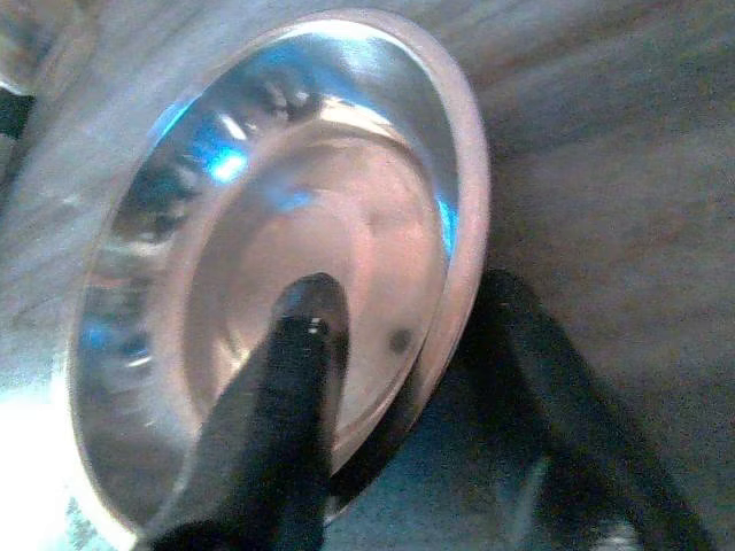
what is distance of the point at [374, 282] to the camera 0.137 m
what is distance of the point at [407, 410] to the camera 0.073 m
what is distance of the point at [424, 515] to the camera 0.092 m
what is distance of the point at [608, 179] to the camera 0.099 m
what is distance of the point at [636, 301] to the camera 0.088 m
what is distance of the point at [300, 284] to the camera 0.098 m
